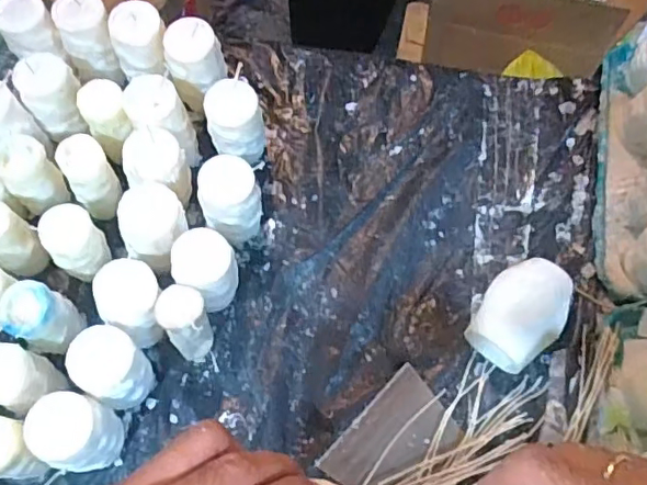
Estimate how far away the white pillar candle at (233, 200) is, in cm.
66.9
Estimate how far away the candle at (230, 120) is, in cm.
69.7
